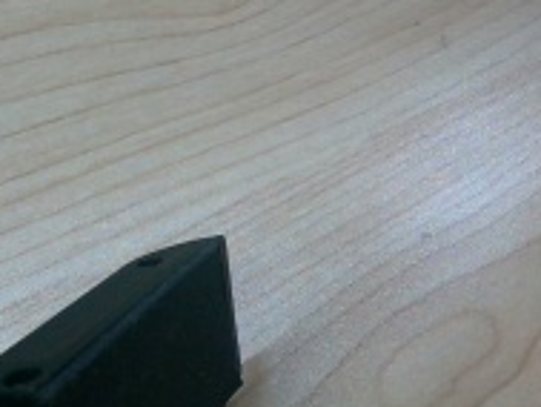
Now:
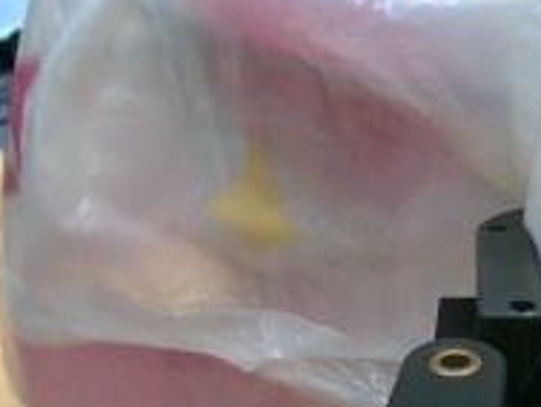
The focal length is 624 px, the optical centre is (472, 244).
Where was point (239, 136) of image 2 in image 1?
out of view
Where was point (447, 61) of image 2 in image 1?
out of view
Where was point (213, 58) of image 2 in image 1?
out of view
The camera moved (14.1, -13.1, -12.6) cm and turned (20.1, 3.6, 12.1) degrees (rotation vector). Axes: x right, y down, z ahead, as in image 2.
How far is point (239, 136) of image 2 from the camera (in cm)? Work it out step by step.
Same point in image 1: out of view, so can't triangulate
Estimated depth: about 16.1 cm
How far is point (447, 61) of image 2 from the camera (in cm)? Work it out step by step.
Same point in image 1: out of view, so can't triangulate
Estimated depth: about 12.5 cm
